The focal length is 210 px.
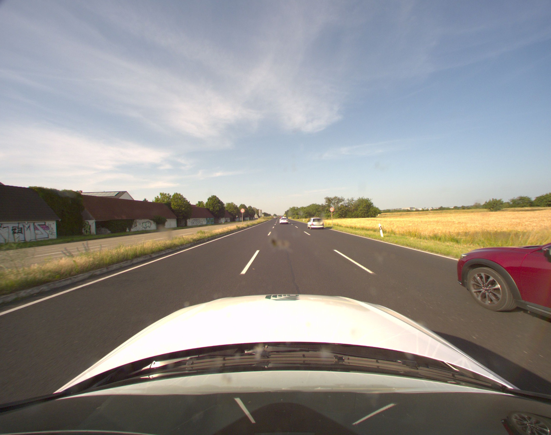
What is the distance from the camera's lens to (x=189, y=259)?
772cm

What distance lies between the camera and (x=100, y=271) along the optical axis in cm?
590

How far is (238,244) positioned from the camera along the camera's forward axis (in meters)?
11.9

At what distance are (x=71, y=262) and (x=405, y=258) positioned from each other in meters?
10.4

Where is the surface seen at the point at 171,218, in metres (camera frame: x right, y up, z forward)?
(-27.70, -0.47, 52.95)

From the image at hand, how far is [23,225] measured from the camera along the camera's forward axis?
2306 centimetres

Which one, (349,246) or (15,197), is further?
(15,197)

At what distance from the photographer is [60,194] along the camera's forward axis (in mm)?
29516

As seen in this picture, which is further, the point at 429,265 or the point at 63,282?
the point at 429,265

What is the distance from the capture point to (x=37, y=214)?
24.5 meters

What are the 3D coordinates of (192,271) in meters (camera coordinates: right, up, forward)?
(-2.47, -1.57, 5.88)

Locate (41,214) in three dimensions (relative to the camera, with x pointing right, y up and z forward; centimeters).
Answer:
(-2871, 19, 2484)

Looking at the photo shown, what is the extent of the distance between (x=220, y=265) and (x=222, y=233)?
12.0 m

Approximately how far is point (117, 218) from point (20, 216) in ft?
42.4

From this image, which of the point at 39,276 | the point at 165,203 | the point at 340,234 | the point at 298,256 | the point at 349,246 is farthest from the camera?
the point at 165,203

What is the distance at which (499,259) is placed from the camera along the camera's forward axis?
3.19 meters

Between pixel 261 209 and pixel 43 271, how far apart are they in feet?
241

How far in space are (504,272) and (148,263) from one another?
8.93 m

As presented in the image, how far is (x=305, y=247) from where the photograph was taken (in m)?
10.2

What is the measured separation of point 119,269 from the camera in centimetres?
628

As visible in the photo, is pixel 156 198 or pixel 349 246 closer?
pixel 349 246

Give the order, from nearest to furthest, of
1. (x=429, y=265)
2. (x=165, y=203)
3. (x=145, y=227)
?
1. (x=429, y=265)
2. (x=145, y=227)
3. (x=165, y=203)

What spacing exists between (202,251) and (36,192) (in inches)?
1293
